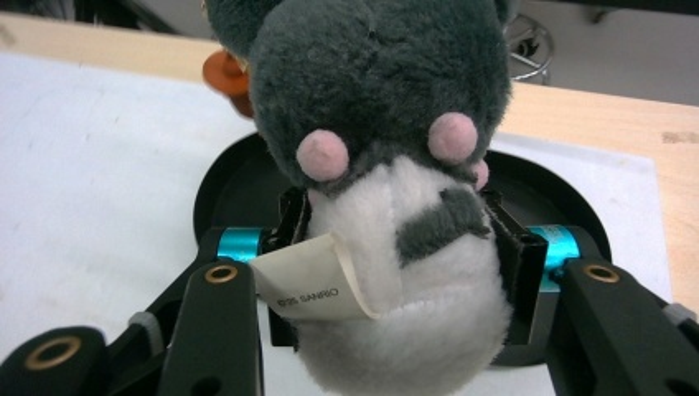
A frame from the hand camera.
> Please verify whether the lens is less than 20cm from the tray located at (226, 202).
No.
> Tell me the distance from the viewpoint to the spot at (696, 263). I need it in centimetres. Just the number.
26.6
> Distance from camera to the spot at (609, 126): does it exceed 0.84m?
No.
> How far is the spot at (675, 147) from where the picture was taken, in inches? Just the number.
12.6
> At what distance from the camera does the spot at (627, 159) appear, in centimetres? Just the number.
29.7
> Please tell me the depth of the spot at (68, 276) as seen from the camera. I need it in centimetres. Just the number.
28.8
